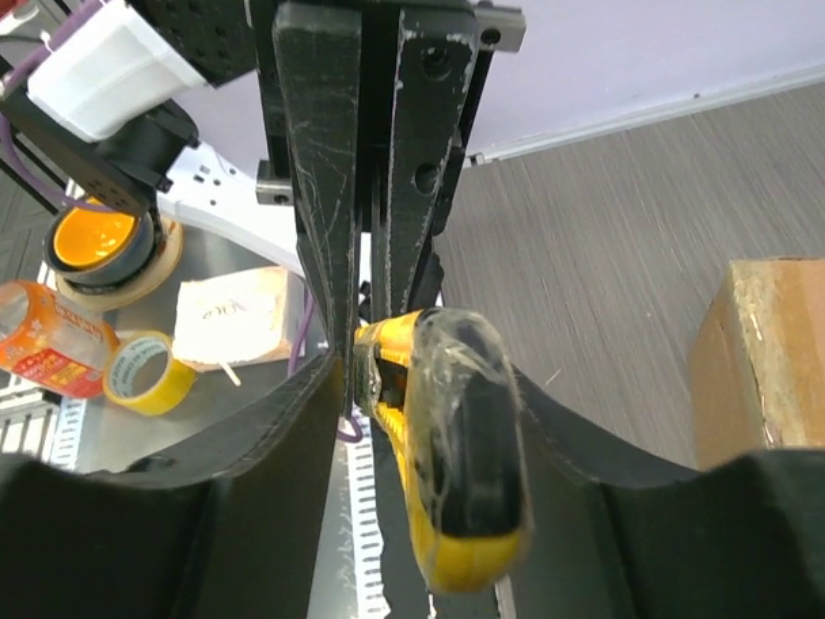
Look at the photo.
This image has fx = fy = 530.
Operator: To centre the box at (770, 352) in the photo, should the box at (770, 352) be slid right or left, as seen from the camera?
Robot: Left.
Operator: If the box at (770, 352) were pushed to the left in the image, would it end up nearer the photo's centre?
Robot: Yes.
